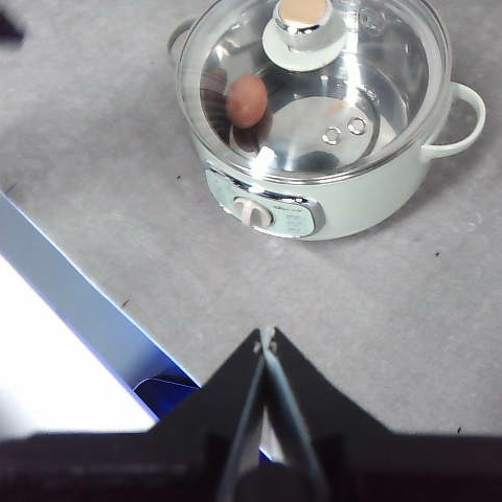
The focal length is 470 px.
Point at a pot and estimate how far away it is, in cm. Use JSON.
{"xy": [343, 198], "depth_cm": 39.5}
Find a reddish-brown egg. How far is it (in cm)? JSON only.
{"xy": [248, 97], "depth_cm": 46.8}
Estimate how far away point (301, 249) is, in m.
0.499
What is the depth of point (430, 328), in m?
0.451
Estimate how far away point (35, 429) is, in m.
0.451
